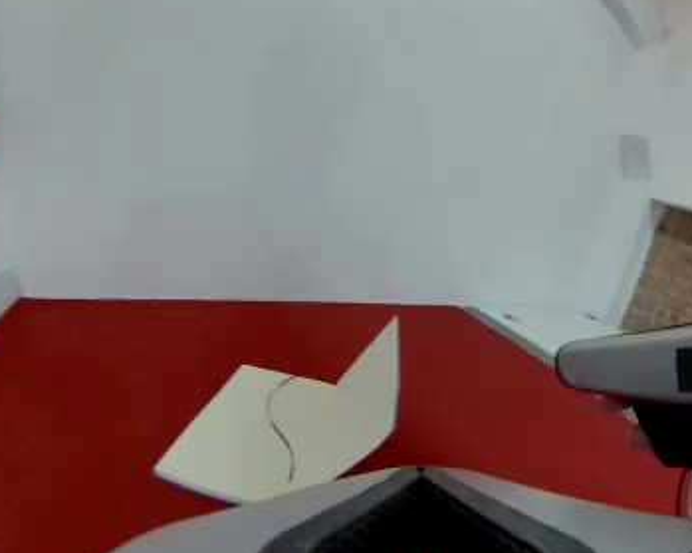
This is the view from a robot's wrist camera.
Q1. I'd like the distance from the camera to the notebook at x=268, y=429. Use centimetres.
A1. 33.0 centimetres

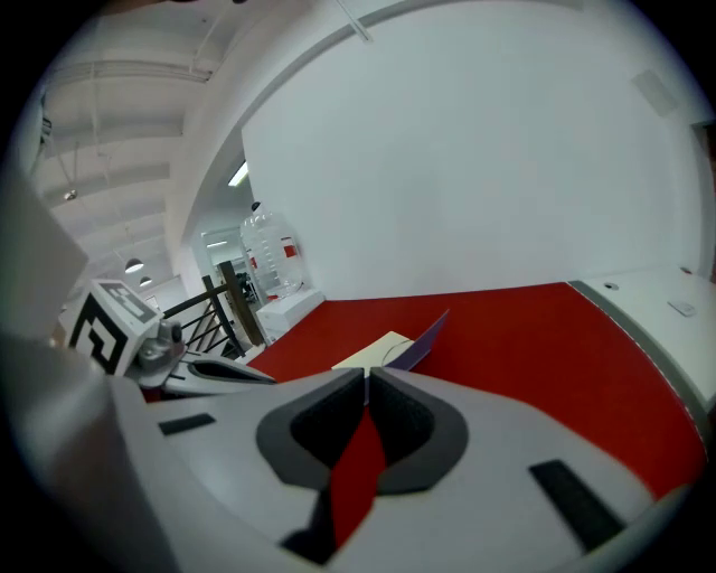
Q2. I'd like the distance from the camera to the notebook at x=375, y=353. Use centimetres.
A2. 43.9 centimetres

